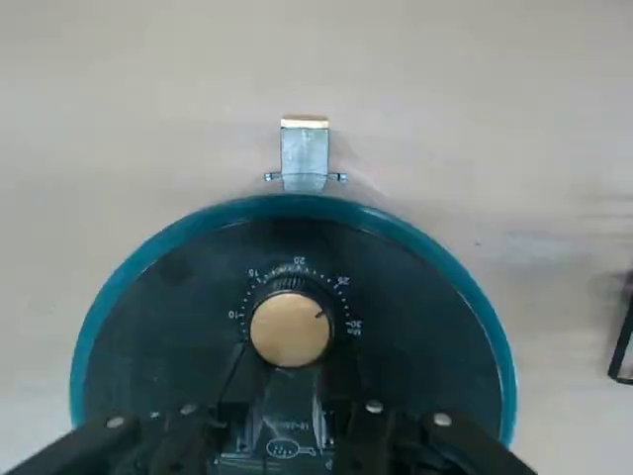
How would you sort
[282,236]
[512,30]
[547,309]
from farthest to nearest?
1. [547,309]
2. [512,30]
3. [282,236]

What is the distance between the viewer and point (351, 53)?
390 millimetres

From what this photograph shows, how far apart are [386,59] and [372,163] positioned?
4.16 inches

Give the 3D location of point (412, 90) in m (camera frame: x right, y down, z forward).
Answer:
(0.097, -0.157, 0.396)

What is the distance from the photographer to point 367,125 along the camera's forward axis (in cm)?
40.4

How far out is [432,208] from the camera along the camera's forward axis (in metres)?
0.42

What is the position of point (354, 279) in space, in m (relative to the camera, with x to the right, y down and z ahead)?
(0.015, 0.016, 0.163)

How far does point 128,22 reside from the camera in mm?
388

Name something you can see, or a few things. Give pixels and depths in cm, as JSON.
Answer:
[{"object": "knob", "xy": [290, 329], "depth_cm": 14.7}]

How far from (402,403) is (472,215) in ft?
0.97

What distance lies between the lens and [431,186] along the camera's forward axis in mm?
415

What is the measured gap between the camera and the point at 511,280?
434mm

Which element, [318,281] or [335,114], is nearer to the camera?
[318,281]

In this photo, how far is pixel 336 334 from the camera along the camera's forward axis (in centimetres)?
16.7

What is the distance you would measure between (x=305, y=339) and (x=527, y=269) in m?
0.37

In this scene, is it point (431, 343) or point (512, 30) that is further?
point (512, 30)

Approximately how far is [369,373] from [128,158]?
1.204ft

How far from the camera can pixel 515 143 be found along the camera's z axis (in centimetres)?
40.5
